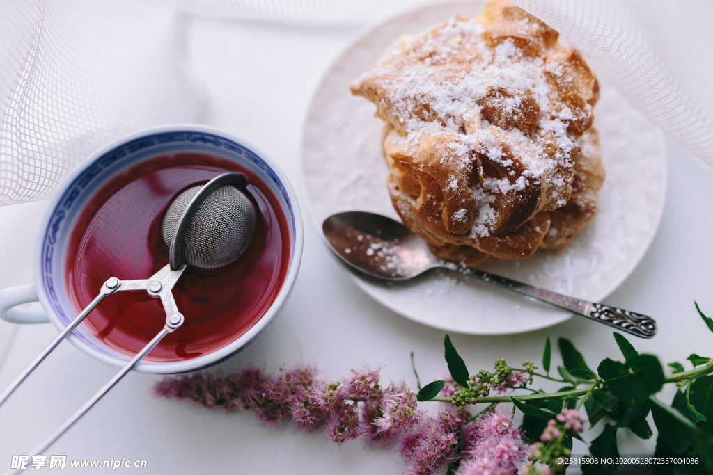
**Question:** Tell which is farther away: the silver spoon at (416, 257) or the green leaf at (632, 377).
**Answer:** It would be the silver spoon.

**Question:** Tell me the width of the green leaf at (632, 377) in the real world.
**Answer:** Around 0.6 inches across.

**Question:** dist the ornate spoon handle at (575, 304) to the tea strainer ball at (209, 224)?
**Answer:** Just about 5.8 inches.

